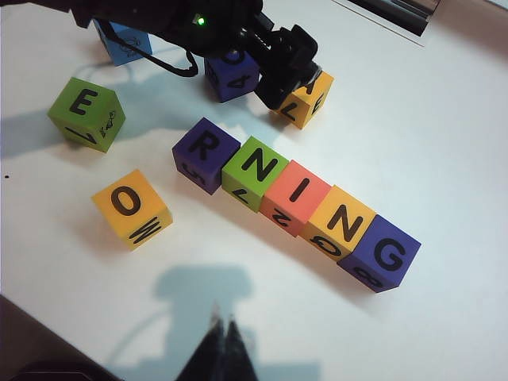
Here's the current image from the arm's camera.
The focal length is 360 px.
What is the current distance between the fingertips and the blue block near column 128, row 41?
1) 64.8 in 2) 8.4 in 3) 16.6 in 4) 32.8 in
3)
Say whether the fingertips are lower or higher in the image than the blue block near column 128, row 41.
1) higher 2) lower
2)
